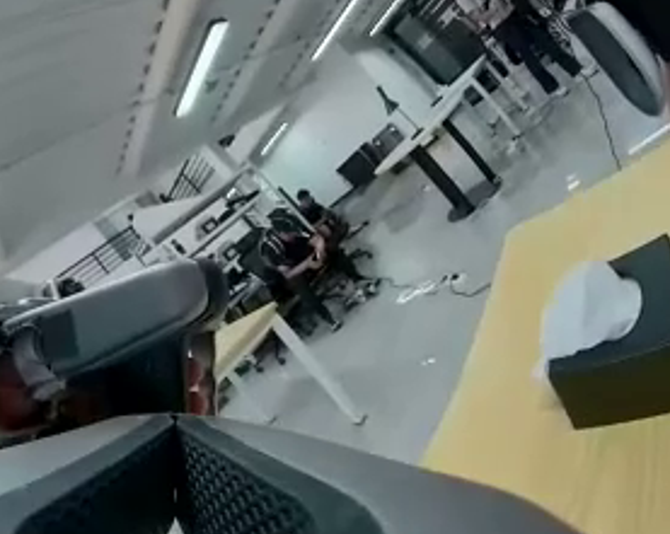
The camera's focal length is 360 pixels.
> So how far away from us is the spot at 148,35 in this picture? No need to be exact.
around 232 cm
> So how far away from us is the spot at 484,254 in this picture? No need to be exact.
around 240 cm
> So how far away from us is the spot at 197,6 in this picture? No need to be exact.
around 232 cm
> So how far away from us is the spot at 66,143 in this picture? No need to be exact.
around 244 cm
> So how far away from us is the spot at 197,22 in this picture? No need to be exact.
around 259 cm
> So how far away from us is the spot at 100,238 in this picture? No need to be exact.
around 377 cm
